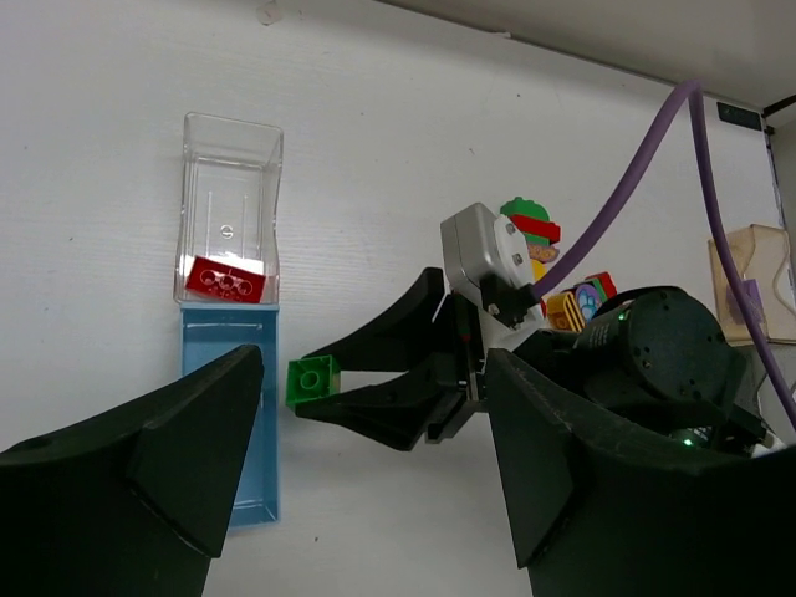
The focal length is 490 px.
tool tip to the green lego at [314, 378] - 188 millimetres.
